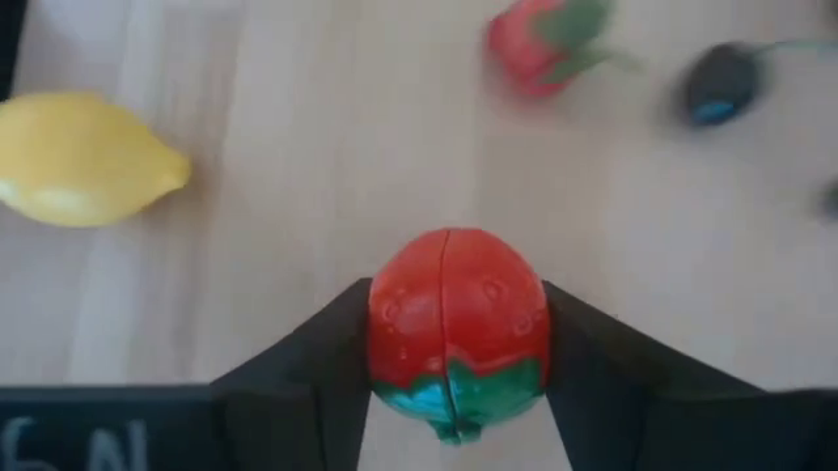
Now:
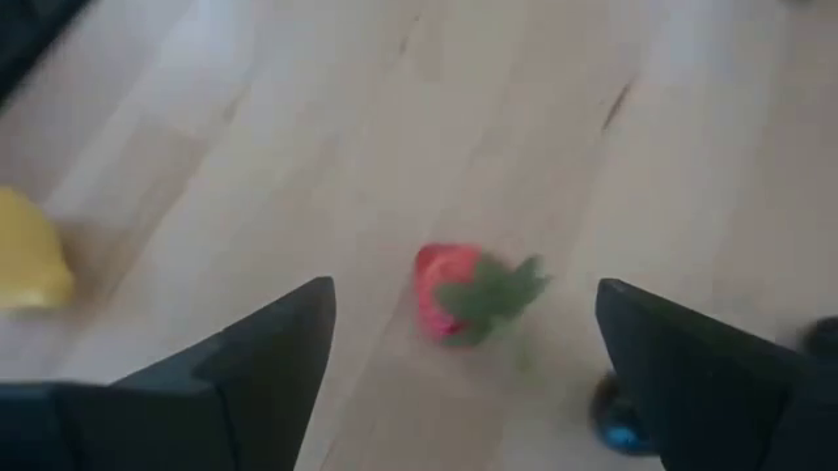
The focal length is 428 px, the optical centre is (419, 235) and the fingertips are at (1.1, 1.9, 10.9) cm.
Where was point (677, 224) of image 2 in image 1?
out of view
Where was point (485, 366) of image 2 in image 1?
[574, 108]
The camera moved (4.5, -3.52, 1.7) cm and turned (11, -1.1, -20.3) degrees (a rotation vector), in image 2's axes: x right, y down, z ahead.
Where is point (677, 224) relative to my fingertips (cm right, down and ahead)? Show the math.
Match in image 1: out of view, so can't triangulate
Depth by eye ≈ 14.6 cm
Right of the camera = (x − centre x) × depth / focal length = (677 − 419) × 14.6 / 428 = 8.8 cm
Down from the camera = (y − centre y) × depth / focal length = (224 − 235) × 14.6 / 428 = -0.4 cm
Offset = (right, down, depth) − fingertips = (8.8, -0.4, 14.6) − (1.1, 1.9, 10.9) = (7.7, -2.3, 3.7) cm
If I closed now, would that point be between the fingertips? no
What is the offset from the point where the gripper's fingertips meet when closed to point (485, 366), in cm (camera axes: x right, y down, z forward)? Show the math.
Match in image 1: (574, 108)
Lens distortion: small
Corrected for the turn = (574, 108) rotated by (-11, 1.1, 20.3) degrees = (599, 252)
Disparity in x = 599 − 485 = 114 px
Pixels from centre = 599 − 419 = 180 px
Depth = (focal length × move right − pixels from centre × move ahead) / disparity = (428 × 4.5 − 180 × 1.7) / 114 = (1926 − 306) / 114 = 1620 / 114 = 14.2 cm
Right of the camera = (x − centre x) × depth / focal length = (485 − 419) × 14.2 / 428 = 2.2 cm
Down from the camera = (y − centre y) × depth / focal length = (366 − 235) × 14.2 / 428 = 4.3 cm
Offset = (right, down, depth) − fingertips = (2.2, 4.3, 14.2) − (1.1, 1.9, 10.9) = (1.1, 2.4, 3.3) cm
If I closed now, would that point be between the fingertips? no
